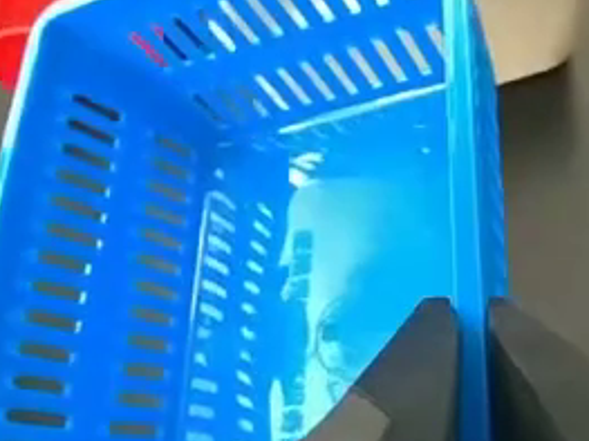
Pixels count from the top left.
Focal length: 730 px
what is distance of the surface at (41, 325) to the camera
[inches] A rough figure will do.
7 in.
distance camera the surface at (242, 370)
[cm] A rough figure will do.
19 cm.
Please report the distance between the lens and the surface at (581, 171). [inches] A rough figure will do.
14 in.
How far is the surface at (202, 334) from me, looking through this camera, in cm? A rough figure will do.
20 cm.
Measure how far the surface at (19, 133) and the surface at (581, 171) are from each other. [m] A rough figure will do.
0.26 m.
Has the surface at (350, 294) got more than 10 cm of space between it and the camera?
Yes.
